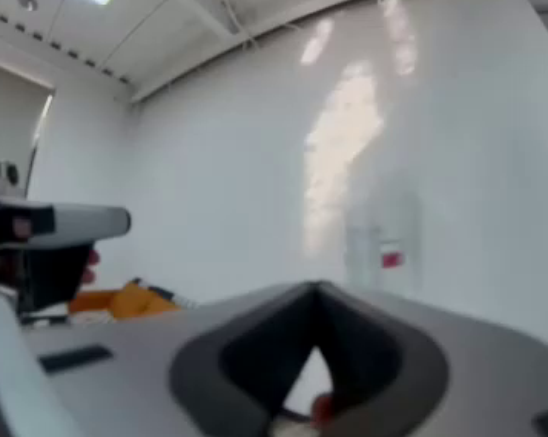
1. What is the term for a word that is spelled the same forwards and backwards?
Such a word is called a palindrome.
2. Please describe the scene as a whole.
The photograph shows an indoor space with a large, pale wall and a white ceiling, viewed from a low angle. Blurred grey and black equipment fills the foreground, and some orange items are visible at the lower left. Bright reflections appear on the wall, near a small red and white patch.
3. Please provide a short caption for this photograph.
A blurred, wide-angle view from a gripper camera shows a white-walled room with gripper parts in the foreground.
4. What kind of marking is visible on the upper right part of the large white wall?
Bright, irregular patches of reflected light
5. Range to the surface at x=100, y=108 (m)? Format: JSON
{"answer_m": 2.39}
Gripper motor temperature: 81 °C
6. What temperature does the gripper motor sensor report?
81 °C
